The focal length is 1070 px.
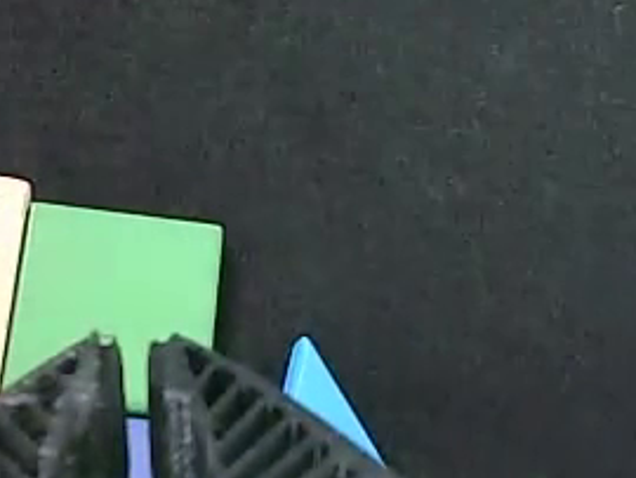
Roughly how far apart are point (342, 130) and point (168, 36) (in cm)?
4.0

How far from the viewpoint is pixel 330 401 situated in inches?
7.37

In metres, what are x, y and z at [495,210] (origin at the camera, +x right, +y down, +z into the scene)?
(0.035, -0.006, 0.215)

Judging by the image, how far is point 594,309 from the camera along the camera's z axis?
21.3 cm

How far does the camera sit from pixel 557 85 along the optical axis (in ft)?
0.747

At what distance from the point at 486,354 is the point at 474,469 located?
0.022 metres

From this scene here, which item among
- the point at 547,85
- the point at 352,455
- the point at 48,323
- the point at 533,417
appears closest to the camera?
the point at 352,455

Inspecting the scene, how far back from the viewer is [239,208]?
0.668 feet

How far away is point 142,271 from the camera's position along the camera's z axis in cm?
18.7

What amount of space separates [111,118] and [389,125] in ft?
0.182

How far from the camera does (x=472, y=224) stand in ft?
0.700

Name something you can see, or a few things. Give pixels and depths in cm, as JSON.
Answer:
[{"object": "green square", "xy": [111, 290], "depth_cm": 18.5}]

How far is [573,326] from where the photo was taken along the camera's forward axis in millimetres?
211

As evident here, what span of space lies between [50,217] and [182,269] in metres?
0.025

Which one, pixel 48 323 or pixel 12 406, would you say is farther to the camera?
pixel 48 323

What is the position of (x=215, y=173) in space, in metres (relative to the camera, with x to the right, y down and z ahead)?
(-0.020, -0.013, 0.205)

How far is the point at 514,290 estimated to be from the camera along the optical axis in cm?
21.1
